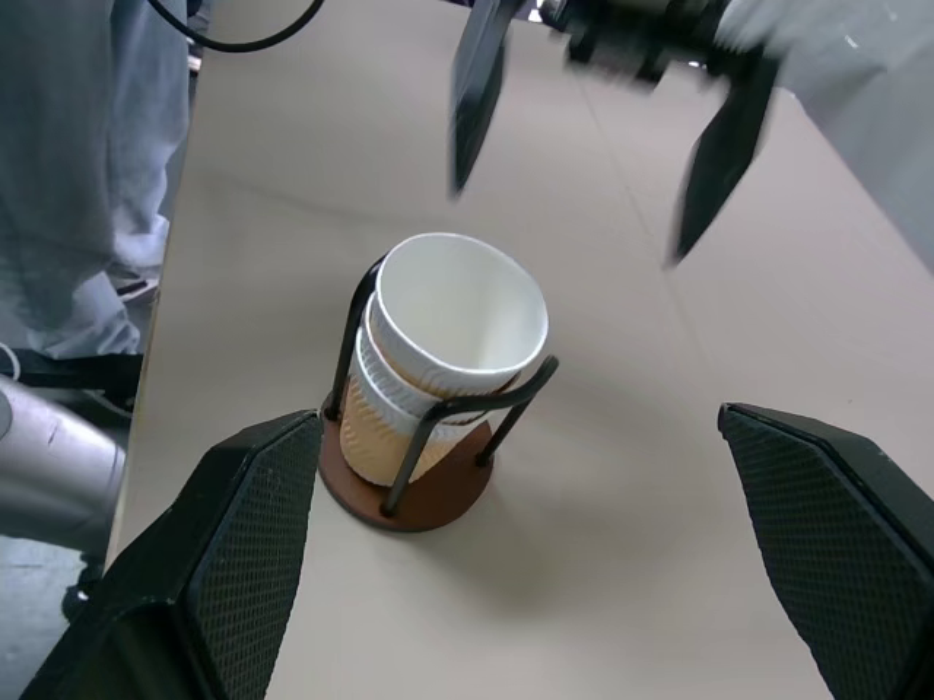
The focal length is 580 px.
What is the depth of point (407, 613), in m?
0.283
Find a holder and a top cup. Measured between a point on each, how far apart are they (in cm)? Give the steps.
Holder: at (453, 484), depth: about 31.6 cm
Top cup: at (458, 320), depth: about 25.6 cm
Gap in the image plane: about 8.7 cm
Depth gap = 31.6 - 25.6 = 6.0 cm
Straight-line distance = sqrt(gap in the image plane^2 + depth gap^2) = sqrt(8.7^2 + 6.0^2) = 10.6 cm
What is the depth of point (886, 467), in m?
0.073
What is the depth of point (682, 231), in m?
0.199
